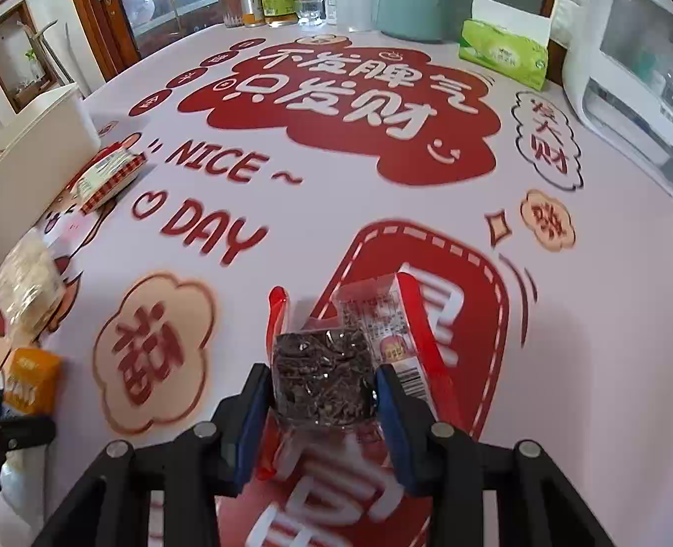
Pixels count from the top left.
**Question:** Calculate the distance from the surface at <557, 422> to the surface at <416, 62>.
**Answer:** 39.7 cm

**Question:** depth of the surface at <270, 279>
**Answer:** 15.2 cm

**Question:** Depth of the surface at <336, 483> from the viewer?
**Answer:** 10.3 cm

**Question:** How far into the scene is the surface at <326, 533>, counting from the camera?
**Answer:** 9.1 cm

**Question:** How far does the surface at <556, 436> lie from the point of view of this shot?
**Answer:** 10.6 cm

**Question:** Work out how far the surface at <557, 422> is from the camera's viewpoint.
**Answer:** 11.0 cm

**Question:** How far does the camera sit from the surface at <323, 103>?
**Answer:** 24.3 cm

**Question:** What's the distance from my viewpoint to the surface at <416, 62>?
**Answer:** 31.0 cm

